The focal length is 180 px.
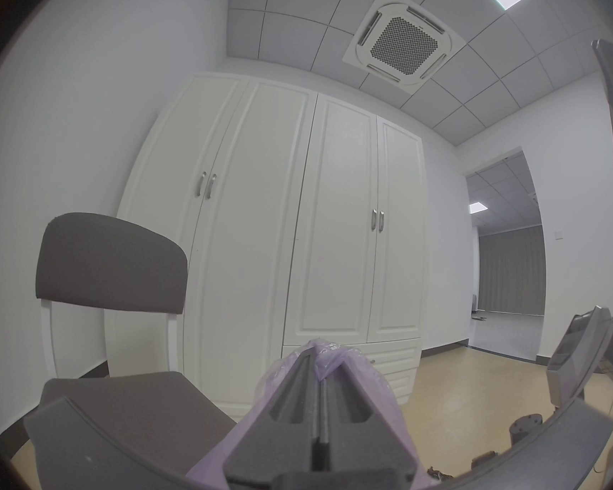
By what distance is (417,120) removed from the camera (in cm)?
200.7

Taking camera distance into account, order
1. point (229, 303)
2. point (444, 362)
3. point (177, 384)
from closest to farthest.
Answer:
point (177, 384) → point (229, 303) → point (444, 362)

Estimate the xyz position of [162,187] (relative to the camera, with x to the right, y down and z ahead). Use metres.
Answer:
(-0.605, -0.246, 0.654)

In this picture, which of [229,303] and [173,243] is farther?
[229,303]

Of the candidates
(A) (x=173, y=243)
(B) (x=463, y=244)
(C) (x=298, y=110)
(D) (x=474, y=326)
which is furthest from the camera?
(D) (x=474, y=326)

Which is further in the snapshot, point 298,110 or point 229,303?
point 298,110

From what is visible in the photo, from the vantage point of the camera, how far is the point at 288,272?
73.8 cm

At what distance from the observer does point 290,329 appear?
2.311 ft

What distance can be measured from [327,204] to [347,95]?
1.800 metres

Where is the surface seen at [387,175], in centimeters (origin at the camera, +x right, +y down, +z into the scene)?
(44.9, -39.3, 94.8)

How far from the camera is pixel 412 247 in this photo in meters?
0.922

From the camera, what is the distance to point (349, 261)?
814 mm

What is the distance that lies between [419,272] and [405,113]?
228.6 cm

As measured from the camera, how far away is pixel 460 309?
1719mm

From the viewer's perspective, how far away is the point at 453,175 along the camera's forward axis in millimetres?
2015

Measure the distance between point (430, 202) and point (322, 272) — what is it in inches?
68.00

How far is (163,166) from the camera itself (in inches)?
26.13

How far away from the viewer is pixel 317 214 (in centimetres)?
80.7

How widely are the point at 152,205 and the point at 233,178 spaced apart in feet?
1.187

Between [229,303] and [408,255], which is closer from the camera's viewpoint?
[229,303]

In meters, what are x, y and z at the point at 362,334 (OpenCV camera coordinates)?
(0.259, 0.418, 0.779)

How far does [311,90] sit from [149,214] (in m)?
1.049

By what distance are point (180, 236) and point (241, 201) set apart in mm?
282
